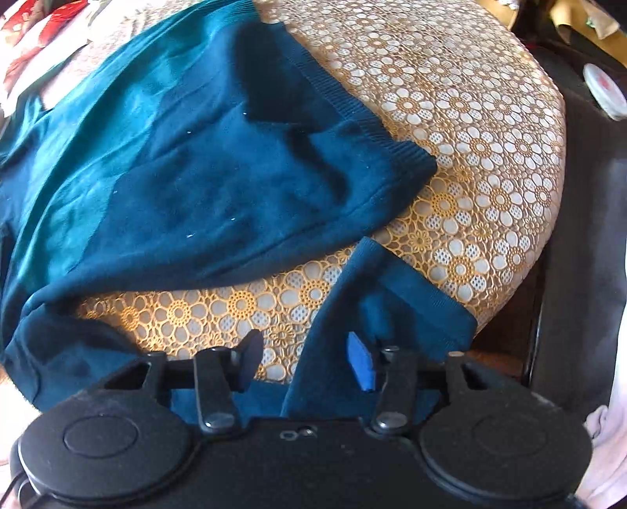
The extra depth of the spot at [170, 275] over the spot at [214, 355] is 0.099 m.
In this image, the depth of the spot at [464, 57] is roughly 0.207 m.
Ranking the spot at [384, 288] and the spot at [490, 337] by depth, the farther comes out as the spot at [490, 337].
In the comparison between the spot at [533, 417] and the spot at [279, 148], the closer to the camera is the spot at [533, 417].
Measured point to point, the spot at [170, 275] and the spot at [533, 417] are 0.205 m apart.
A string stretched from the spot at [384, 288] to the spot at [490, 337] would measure 0.134 m.
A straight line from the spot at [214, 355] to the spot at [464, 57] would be 0.331 m long.
